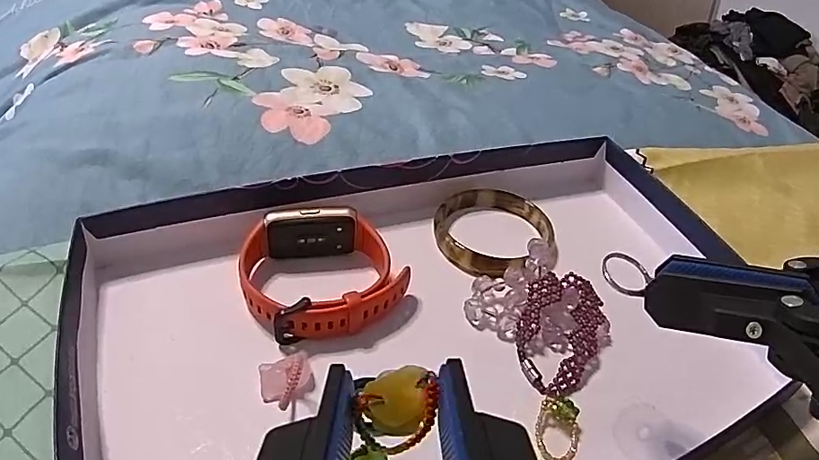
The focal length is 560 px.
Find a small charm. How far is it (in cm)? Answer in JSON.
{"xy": [288, 378], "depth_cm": 20.0}
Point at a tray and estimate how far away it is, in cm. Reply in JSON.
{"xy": [159, 342], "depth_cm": 21.5}
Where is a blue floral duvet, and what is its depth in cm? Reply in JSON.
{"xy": [128, 79], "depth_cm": 49.4}
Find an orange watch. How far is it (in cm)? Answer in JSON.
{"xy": [313, 232], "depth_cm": 25.1}
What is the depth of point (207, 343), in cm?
21.7
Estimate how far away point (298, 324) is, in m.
0.215
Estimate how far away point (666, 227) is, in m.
0.283
